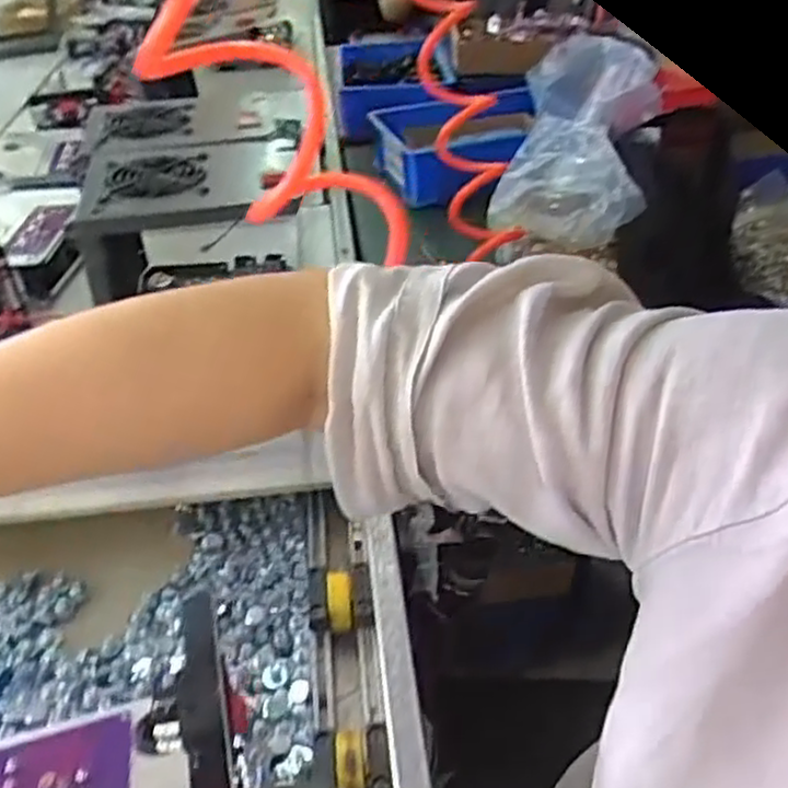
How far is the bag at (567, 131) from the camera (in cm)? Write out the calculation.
Edges: (613, 36), (556, 243)
True size ~ 24.6 cm
Size in pixels = sqrt((613 - 556)**2 + (243 - 36)**2) = 215 px
Focal length ~ 810 px
Depth = focal length * true size / size in pixels = 810 * 24.6 / 215 = 92.7 cm
